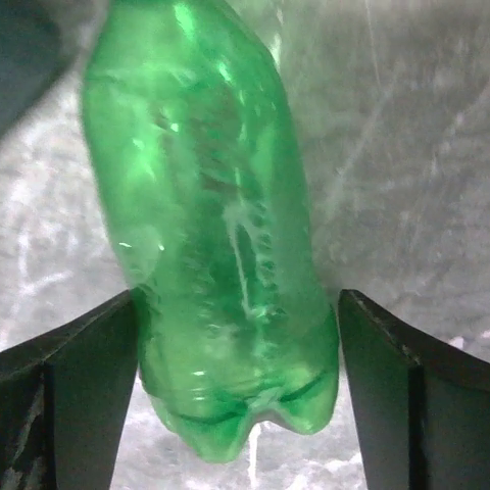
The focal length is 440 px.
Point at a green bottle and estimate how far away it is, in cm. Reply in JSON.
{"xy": [190, 128], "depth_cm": 10.9}
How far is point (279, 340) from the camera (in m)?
0.123
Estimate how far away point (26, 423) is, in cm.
7.3
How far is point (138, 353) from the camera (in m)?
0.133
